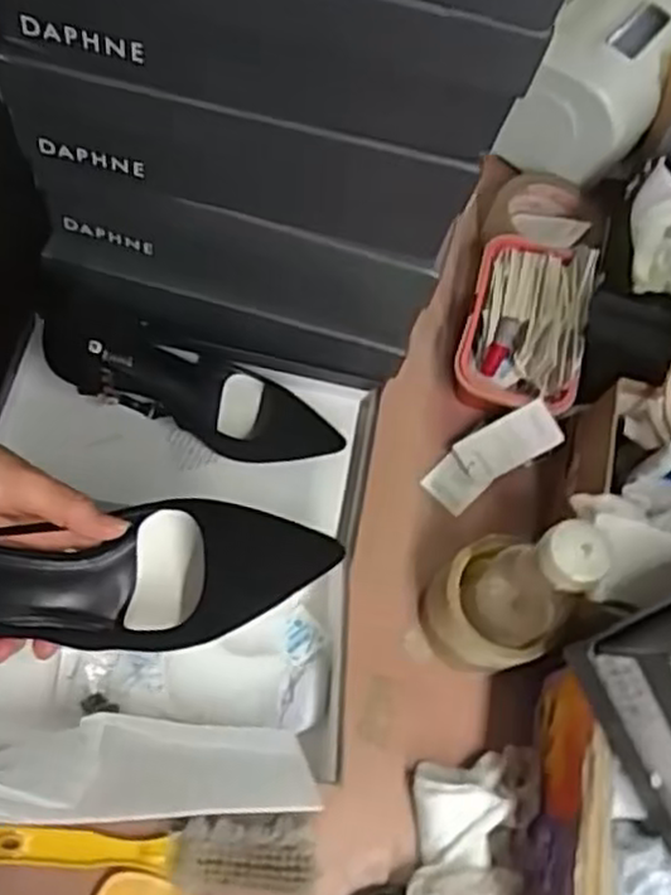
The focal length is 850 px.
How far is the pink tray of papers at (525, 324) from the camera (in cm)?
73.3
